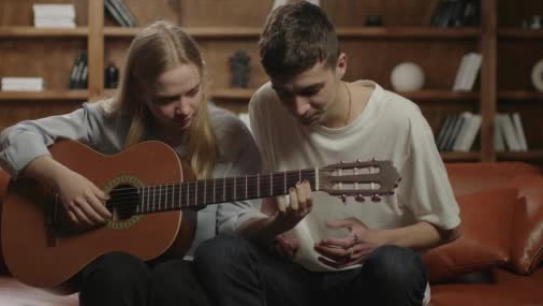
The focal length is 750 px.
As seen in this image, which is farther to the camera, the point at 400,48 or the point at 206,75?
the point at 400,48

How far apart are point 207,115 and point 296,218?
457 millimetres

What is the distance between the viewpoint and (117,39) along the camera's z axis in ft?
14.0

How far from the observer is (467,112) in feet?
14.6

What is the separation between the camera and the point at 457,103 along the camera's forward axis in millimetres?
4475

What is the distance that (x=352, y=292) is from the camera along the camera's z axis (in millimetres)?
1690

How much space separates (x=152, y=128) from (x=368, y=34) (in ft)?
8.05

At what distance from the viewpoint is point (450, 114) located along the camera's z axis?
14.6 ft

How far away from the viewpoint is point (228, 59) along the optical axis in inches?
172

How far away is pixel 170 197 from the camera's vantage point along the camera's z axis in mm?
1735

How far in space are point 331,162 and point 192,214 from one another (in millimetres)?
355

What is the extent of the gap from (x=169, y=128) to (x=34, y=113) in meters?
2.60

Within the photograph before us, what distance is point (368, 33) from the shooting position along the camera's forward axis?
13.8 ft

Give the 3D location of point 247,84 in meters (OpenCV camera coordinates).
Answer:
(-0.14, -0.39, 4.28)

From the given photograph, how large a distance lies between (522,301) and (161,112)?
0.99 m

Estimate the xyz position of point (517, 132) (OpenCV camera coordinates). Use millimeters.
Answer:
(1423, -118, 4345)

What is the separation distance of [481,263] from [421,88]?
2.49 m

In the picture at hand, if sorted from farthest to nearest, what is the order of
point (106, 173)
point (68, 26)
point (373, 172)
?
point (68, 26) > point (106, 173) > point (373, 172)

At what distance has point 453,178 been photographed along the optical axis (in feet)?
7.56

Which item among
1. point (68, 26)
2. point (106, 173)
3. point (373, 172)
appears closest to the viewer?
point (373, 172)

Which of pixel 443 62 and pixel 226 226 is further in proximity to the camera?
pixel 443 62

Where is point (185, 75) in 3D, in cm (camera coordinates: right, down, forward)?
(-21, -19, 181)

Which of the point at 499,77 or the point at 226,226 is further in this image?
the point at 499,77
